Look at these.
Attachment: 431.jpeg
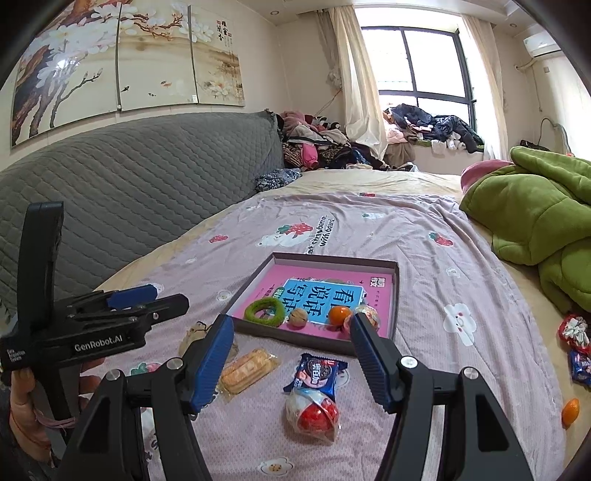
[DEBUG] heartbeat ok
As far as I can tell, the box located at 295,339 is 0.345 m from the camera.
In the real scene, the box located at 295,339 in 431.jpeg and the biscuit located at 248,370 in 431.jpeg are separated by 0.095 m, point to point.
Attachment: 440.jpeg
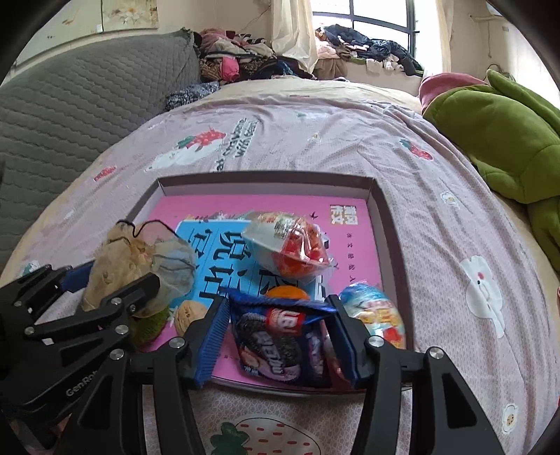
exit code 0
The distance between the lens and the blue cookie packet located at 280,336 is 0.104 m.
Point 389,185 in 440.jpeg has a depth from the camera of 0.269 m.
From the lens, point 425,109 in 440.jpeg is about 0.456 m away.
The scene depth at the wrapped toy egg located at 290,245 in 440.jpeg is 0.155 m.
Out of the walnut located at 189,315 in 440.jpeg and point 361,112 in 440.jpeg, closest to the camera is the walnut located at 189,315 in 440.jpeg.
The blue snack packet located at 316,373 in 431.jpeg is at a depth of 0.266 m.
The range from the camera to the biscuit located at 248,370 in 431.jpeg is 0.283 m.
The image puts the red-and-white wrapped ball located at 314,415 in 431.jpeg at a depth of 0.191 m.
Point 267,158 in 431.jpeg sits 1.573 m from the camera.
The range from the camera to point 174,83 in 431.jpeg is 0.936 m.
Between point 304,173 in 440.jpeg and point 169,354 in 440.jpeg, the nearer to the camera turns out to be point 169,354 in 440.jpeg.
